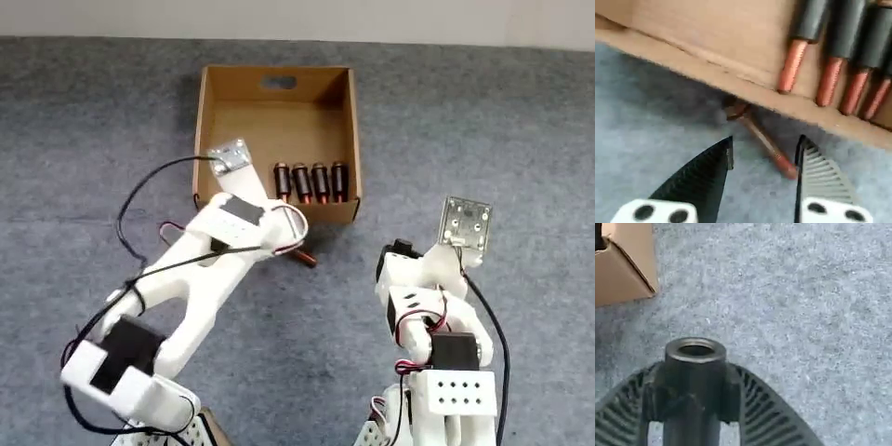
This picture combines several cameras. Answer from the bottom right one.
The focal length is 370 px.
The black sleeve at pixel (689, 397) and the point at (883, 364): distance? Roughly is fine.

13 centimeters

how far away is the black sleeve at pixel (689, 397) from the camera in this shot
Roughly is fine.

11 centimeters

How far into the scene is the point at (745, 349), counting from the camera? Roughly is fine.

21 centimeters

